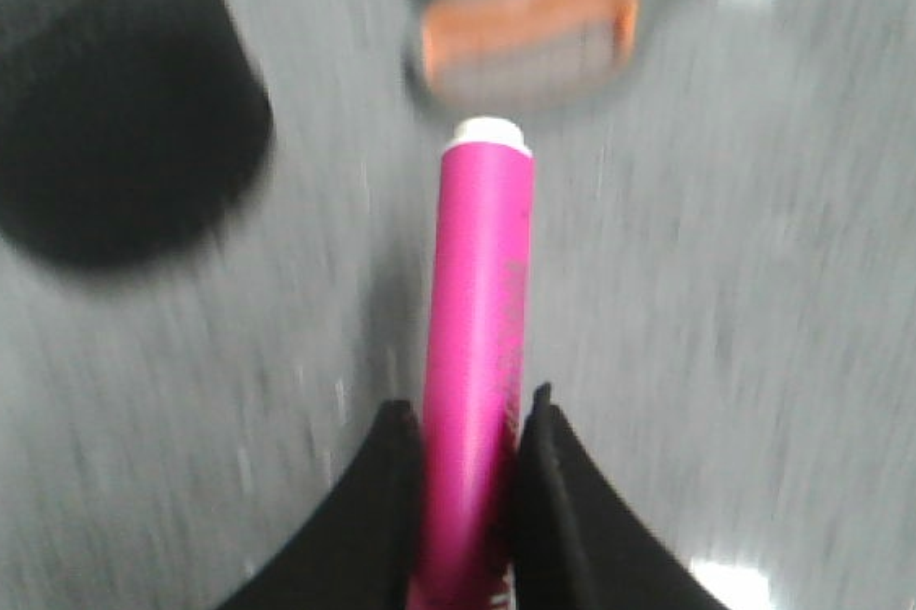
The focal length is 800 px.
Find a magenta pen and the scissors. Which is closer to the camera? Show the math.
Magenta pen: pixel (459, 601), depth ≈ 10.1 cm
Scissors: pixel (534, 18), depth ≈ 24.7 cm
Depths: 10.1 < 24.7
Closer to the camera: magenta pen
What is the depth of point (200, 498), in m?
0.202
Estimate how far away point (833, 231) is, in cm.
22.8
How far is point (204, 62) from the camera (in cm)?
18.7
